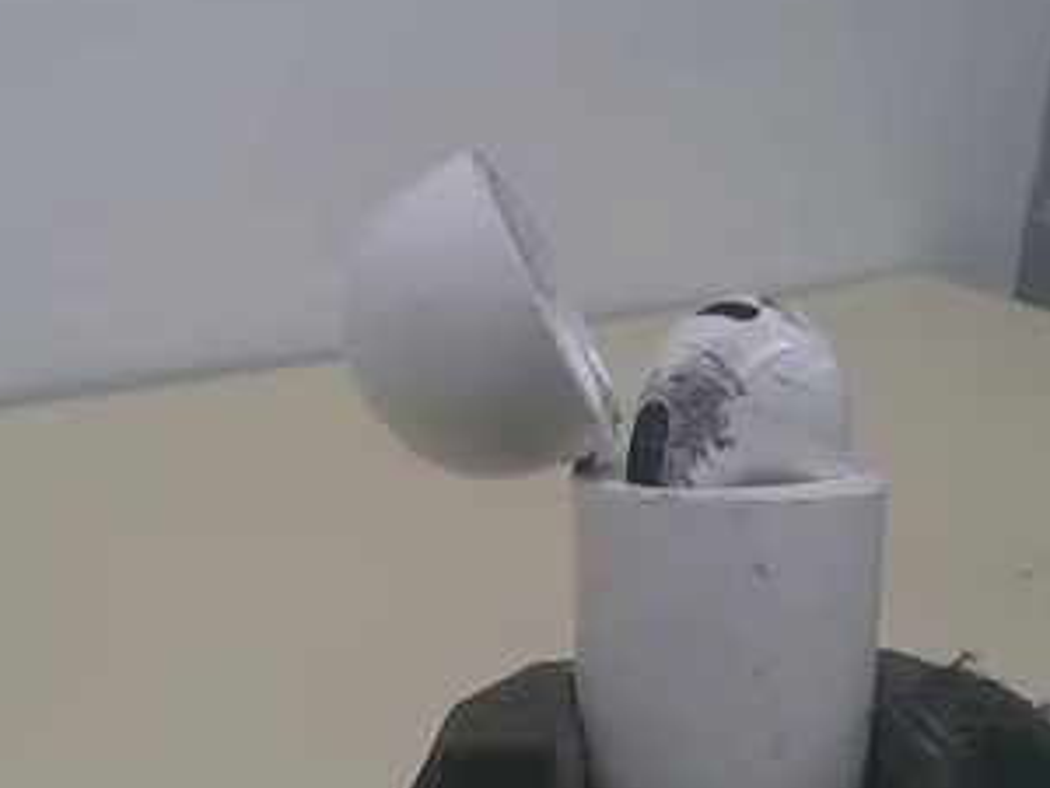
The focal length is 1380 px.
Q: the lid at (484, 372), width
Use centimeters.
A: 1.4 cm
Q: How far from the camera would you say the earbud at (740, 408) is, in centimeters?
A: 8.3 cm
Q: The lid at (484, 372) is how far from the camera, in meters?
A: 0.082 m
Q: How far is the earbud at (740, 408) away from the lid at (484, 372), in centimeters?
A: 1.5 cm
